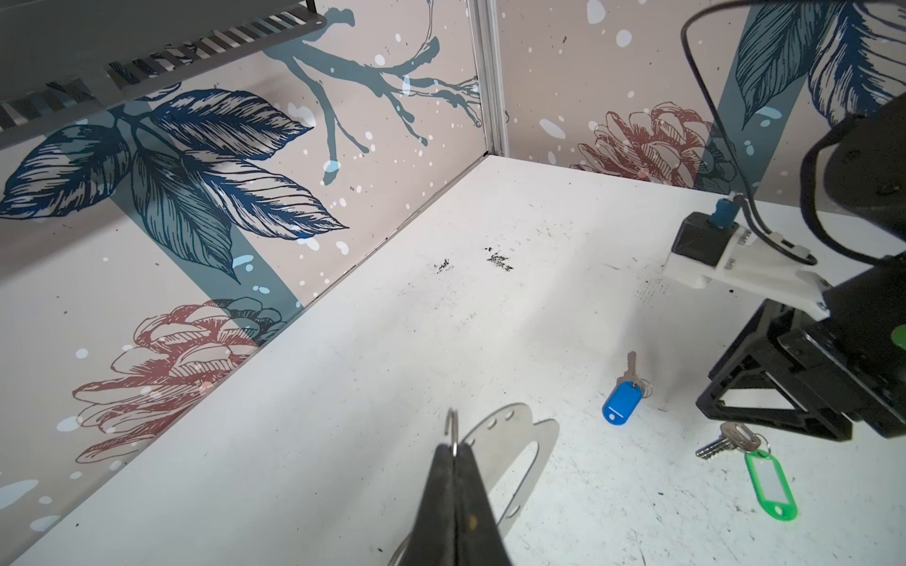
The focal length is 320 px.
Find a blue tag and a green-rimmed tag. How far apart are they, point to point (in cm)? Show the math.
Blue tag: pixel (621, 403), depth ≈ 32.2 cm
Green-rimmed tag: pixel (769, 480), depth ≈ 26.1 cm
Offset across the image ≈ 9.7 cm
Depth offset = 32.2 - 26.1 = 6.1 cm
Total distance = sqrt(offset across the image^2 + depth offset^2) = sqrt(9.7^2 + 6.1^2) = 11.5 cm
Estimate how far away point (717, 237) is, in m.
0.22
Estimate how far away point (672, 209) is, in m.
0.50
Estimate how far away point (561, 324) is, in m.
0.41
